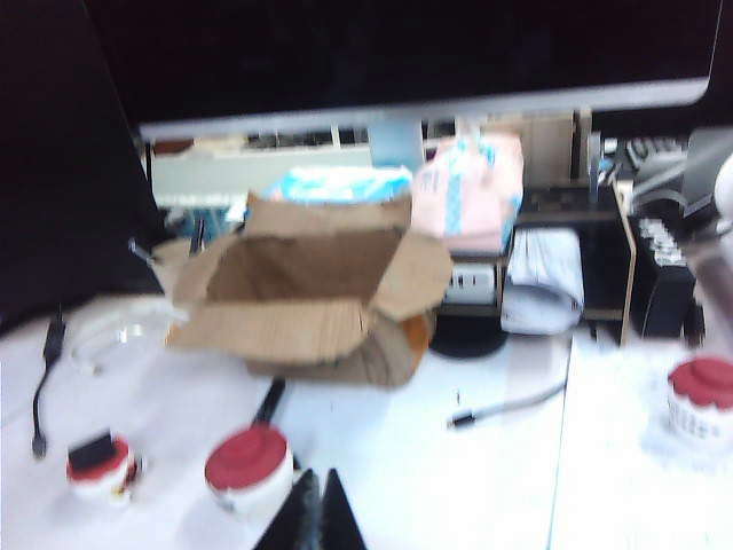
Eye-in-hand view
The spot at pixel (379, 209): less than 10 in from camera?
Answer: No
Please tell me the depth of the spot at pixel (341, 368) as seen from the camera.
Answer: Around 21.7 in
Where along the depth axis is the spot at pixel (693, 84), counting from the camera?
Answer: Around 19.9 in
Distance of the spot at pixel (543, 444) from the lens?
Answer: Around 18.3 in
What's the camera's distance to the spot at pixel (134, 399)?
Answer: Around 23.4 in
